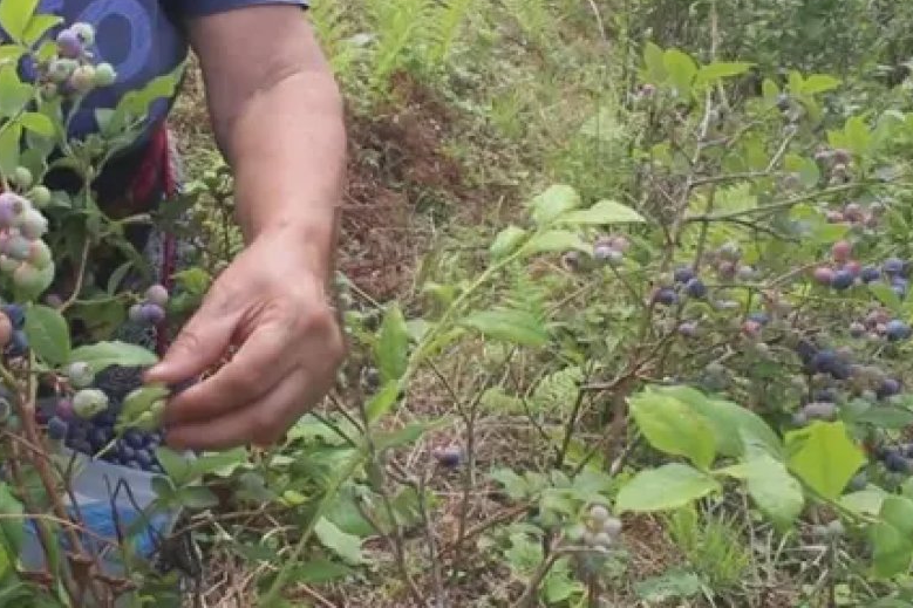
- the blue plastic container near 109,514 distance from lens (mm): 1623
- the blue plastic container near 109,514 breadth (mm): 104
